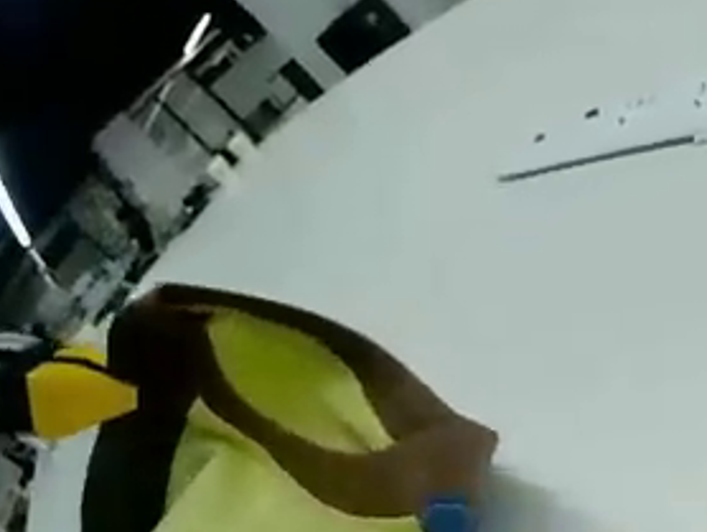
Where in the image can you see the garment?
(247, 525)

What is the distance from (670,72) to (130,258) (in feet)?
19.792

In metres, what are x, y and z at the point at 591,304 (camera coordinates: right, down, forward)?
(0.082, 0.013, 0.173)

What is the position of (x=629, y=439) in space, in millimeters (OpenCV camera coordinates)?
(74, 47, 126)

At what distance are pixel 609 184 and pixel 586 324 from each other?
7.6 cm

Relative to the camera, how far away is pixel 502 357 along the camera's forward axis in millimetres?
190

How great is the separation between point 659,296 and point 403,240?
0.193 meters

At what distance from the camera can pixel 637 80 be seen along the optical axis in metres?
0.254

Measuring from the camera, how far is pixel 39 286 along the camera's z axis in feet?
19.401

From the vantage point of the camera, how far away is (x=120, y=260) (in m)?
5.607

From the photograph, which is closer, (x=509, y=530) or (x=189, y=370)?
(x=509, y=530)

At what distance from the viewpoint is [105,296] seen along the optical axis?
5333 mm

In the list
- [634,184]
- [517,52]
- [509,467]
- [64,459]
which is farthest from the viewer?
[64,459]

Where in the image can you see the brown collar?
(387, 454)

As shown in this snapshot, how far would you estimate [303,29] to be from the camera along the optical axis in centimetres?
301.8

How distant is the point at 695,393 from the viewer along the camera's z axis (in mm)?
119

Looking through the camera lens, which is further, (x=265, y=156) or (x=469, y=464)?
(x=265, y=156)

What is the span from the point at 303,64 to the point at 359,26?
87.1 centimetres

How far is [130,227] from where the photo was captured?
5.775 meters
